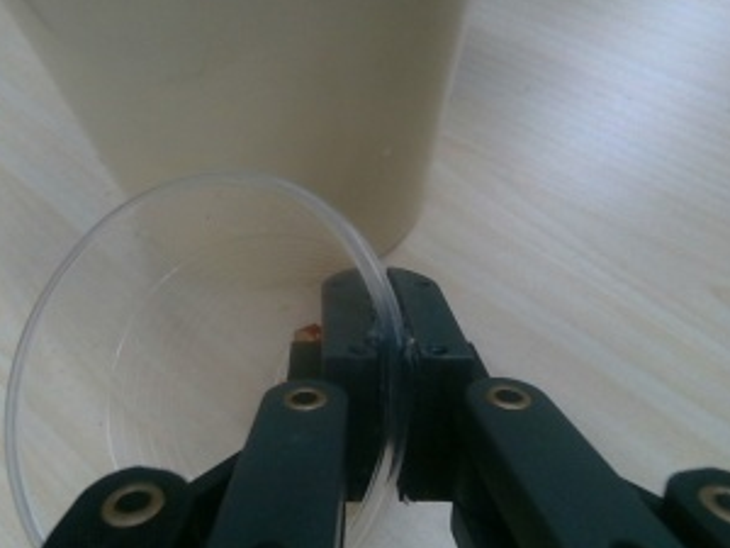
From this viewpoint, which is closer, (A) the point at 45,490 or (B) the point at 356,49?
(B) the point at 356,49

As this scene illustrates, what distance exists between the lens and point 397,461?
3.20 inches

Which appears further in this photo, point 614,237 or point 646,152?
point 646,152

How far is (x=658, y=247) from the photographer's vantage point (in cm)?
23.2

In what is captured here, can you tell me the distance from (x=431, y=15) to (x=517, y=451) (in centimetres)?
10.4

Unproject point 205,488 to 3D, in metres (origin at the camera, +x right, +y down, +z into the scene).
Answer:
(-0.019, 0.026, 0.062)

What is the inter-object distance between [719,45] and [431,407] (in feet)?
1.115

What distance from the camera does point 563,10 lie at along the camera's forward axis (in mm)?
330

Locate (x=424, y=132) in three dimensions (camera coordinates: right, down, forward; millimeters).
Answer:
(19, -45, 172)

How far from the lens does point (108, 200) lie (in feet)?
0.757

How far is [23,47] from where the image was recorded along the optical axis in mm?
289

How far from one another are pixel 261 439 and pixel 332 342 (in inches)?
0.95

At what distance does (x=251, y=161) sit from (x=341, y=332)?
0.069 m

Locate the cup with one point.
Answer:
[176, 312]

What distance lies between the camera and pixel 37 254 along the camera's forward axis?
213 mm

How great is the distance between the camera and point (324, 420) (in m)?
0.066

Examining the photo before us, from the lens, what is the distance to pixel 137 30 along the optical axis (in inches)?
4.29

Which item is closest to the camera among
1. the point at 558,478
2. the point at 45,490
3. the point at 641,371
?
the point at 558,478

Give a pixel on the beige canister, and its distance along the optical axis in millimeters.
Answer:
(261, 81), 122 millimeters
